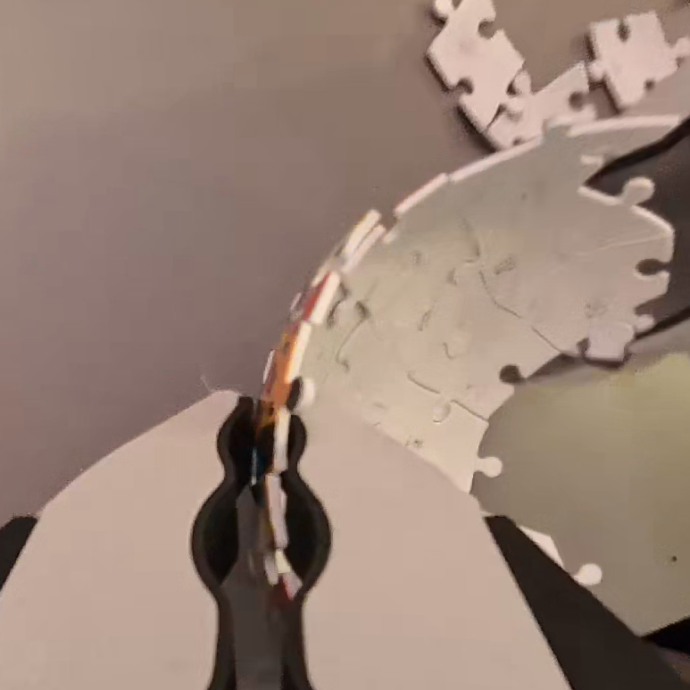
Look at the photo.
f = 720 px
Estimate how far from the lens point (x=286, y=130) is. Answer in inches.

approx. 8.0 in

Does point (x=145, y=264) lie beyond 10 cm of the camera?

yes

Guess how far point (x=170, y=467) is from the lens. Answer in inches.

approx. 3.9 in

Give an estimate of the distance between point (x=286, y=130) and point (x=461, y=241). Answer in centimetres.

approx. 6.4 cm

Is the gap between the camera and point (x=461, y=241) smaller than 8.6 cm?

no

